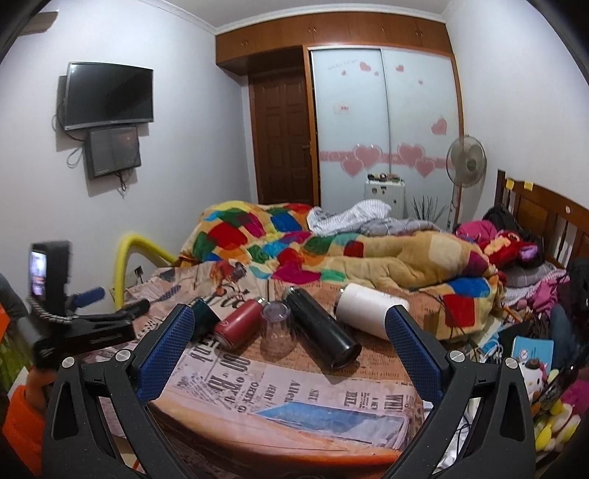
Find the distance between the yellow tube at (125, 258) and the camera. No need to be exact. Spell it out. Answer: one hundred nineteen centimetres
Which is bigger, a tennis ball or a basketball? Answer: A basketball is bigger than a tennis ball.
Distance from the white cup at (368, 308) to the yellow tube at (125, 258)? No need to be exact. Spell it out. Answer: one hundred forty-four centimetres
distance from camera to the red bottle at (237, 324)? No need to be exact. Spell it out. Answer: forty centimetres
Quick one: the newspaper-covered table at (295, 383) nearer the lens than the patchwork quilt at (295, 243)? Answer: yep
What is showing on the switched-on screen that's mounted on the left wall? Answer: Nothing is showing, because the screen on the left wall is dark.
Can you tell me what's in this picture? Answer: A gripper's two dark fingers reach toward several cylindrical objects lying or standing on a printed cover, with a colourful blanket, a fan and a wooden door in the room behind.
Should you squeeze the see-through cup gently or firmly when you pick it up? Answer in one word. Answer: Gently
